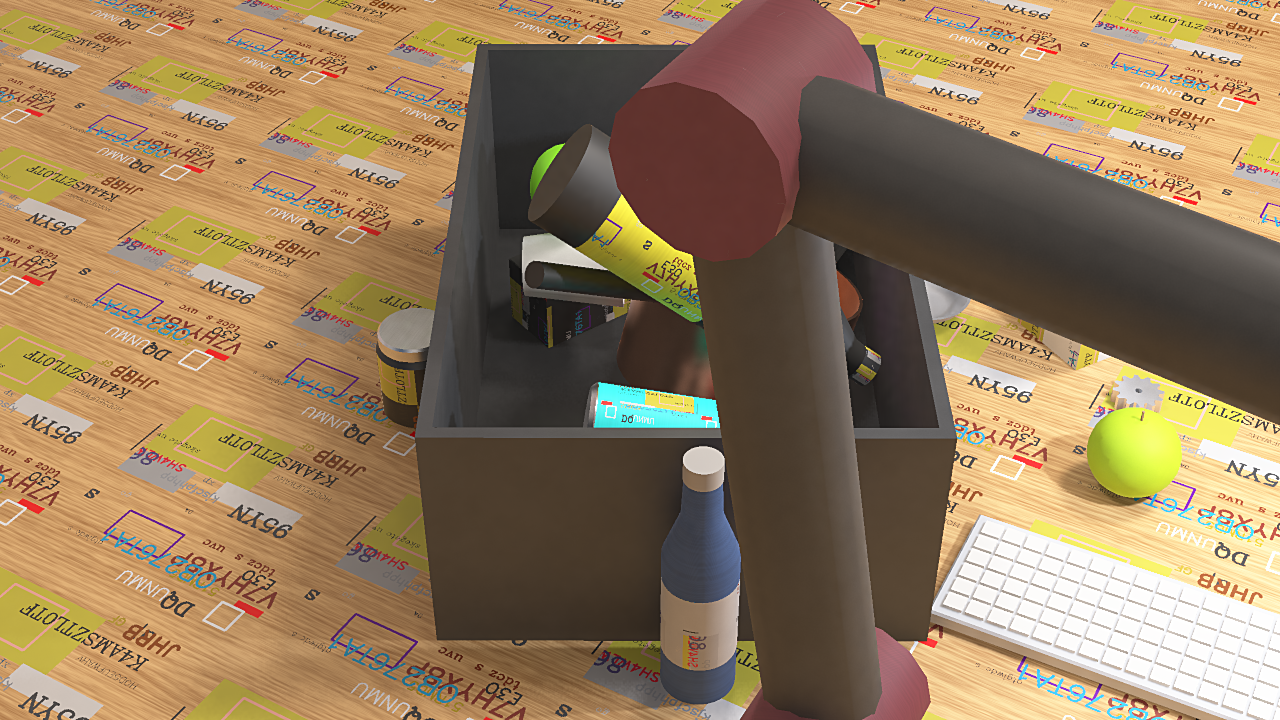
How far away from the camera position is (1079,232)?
79.5 centimetres

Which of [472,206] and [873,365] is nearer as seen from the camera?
[873,365]

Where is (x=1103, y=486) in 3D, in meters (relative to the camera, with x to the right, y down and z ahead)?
(0.416, 0.114, 1.566)

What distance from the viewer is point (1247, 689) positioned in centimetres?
136.0

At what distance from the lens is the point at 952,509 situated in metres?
1.54

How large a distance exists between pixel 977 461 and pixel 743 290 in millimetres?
738

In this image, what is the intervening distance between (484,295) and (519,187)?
184 millimetres

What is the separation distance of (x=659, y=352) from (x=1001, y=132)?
28.27 inches

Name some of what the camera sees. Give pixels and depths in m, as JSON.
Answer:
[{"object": "gear", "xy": [1137, 394], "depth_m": 1.644}, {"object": "keyboard", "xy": [1113, 623], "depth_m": 1.414}]

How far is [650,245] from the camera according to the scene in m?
1.33

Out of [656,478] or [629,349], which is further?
[629,349]

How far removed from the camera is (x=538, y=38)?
2.22 m

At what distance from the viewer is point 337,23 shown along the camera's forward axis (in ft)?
7.39

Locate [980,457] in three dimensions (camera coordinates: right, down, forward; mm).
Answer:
(312, 89, 1597)

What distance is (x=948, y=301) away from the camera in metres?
1.77

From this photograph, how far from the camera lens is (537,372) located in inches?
66.50

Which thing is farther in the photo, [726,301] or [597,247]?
[597,247]

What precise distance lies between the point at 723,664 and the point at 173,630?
45.6 cm
